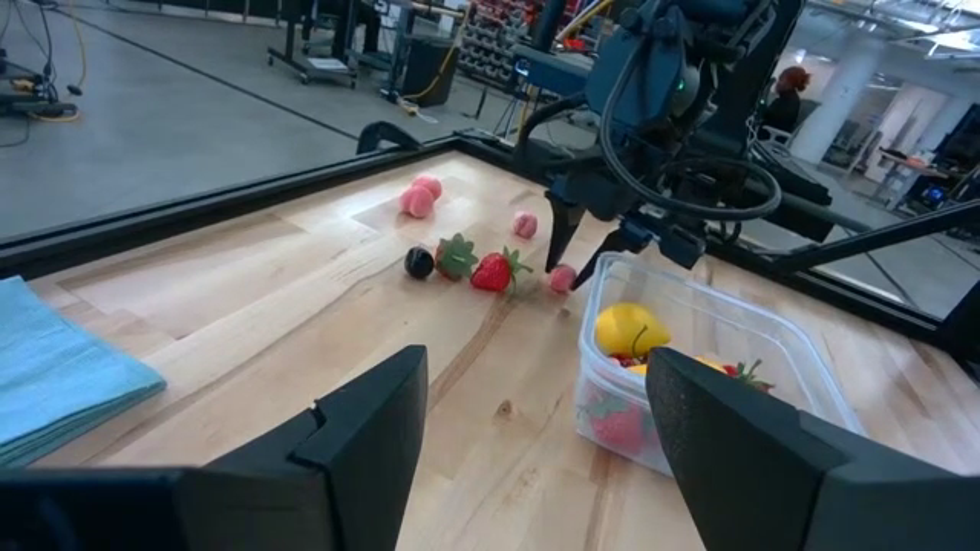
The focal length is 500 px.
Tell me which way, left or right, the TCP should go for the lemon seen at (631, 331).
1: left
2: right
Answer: 2
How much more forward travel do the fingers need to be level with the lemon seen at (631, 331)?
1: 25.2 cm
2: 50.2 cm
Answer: 1
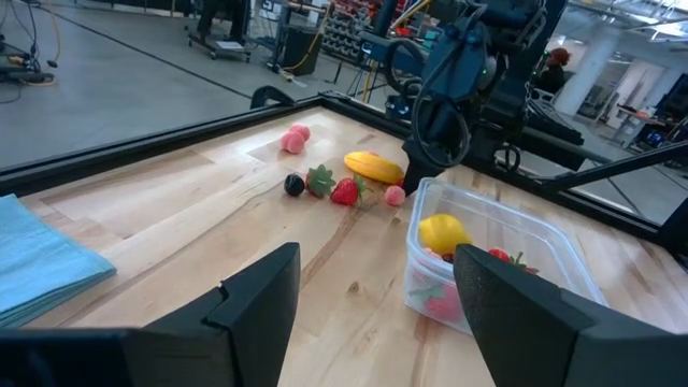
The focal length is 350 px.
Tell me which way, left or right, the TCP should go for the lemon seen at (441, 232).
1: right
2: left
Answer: 1
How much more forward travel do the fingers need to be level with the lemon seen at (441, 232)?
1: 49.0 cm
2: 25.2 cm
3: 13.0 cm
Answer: 2
